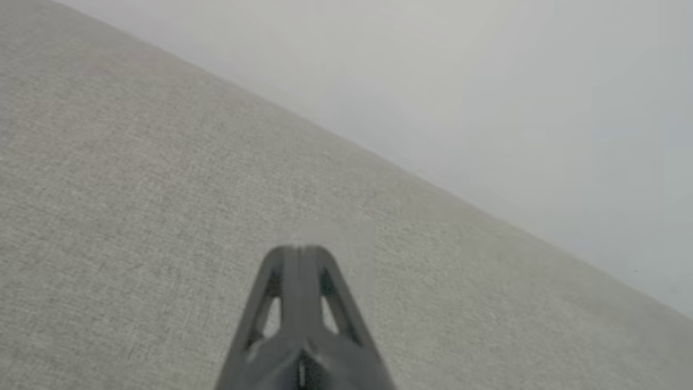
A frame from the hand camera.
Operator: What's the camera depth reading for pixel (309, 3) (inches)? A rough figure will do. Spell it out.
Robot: twenty-two inches
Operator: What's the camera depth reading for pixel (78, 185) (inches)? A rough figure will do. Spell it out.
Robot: ten inches
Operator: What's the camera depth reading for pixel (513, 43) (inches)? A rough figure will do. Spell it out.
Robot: twenty-three inches
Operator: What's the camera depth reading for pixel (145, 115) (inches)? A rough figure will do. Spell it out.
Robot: thirteen inches
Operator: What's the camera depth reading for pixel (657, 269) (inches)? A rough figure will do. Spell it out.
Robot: thirty inches
